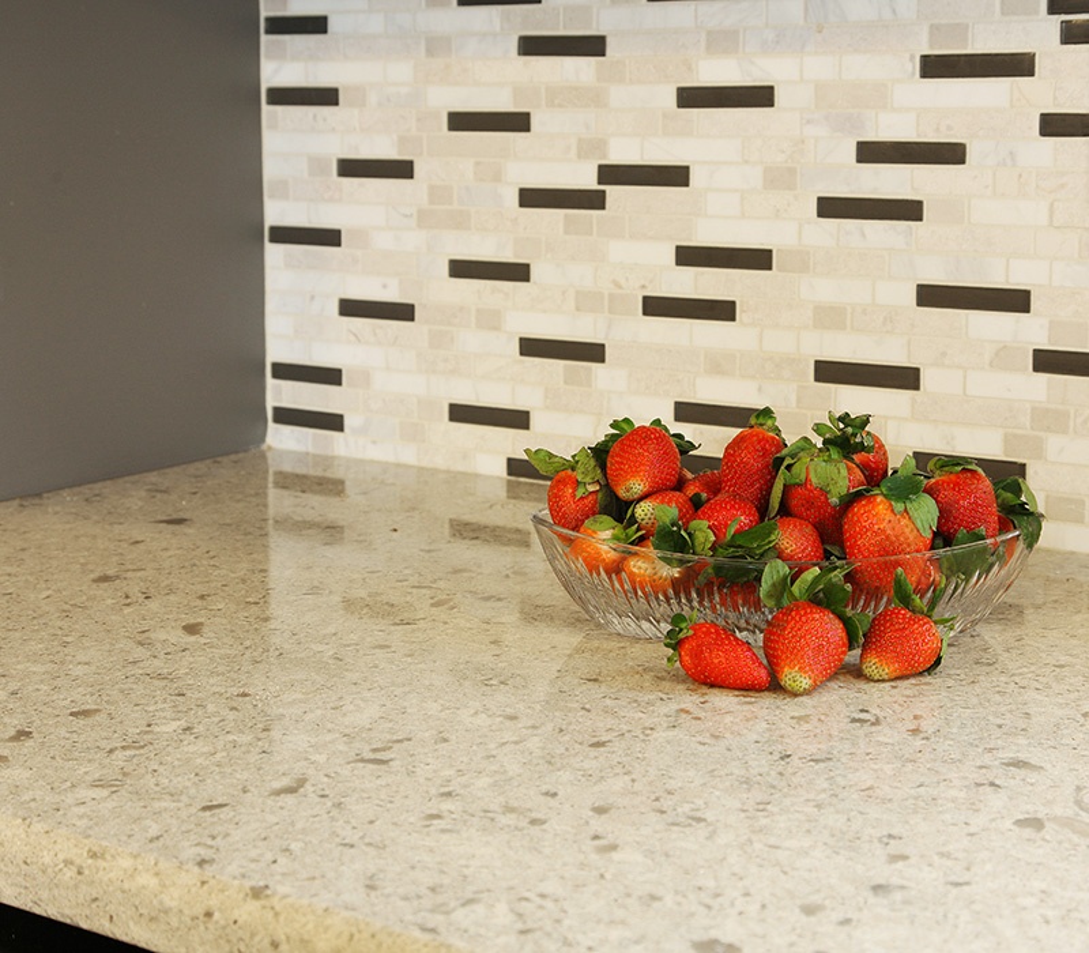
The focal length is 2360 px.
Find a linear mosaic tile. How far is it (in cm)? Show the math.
Pixel: (976, 66)
Endpoints: (919, 66), (1035, 64)
Apparent size = √((1035 − 919)² + (66 − 64)²) = 116 px
Actual size ≈ 6.5 cm
Distance = focal length × actual size / apparent size = 2360 × 6.5 / 116 = 132.2 cm
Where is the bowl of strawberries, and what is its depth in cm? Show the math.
Pixel: (779, 530)
Endpoints: (534, 522), (1036, 534)
Apparent size = √((1036 − 534)² + (534 − 522)²) = 502 px
Actual size ≈ 23.9 cm
Distance = focal length × actual size / apparent size = 2360 × 23.9 / 502 = 112.4 cm
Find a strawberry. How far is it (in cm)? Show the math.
Pixel: (890, 530)
Endpoints: (878, 591), (908, 455)
Apparent size = √((908 − 878)² + (591 − 455)²) = 139 px
Actual size ≈ 6.5 cm
Distance = focal length × actual size / apparent size = 2360 × 6.5 / 139 = 110.4 cm
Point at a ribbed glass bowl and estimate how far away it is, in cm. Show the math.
Pixel: (743, 599)
Endpoints: (564, 587), (1017, 575)
Apparent size = √((1017 − 564)² + (587 − 575)²) = 453 px
Actual size ≈ 21.6 cm
Distance = focal length × actual size / apparent size = 2360 × 21.6 / 453 = 112.5 cm
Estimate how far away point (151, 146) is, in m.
1.526
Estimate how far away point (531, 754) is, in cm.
101.0
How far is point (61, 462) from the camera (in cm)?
148.7
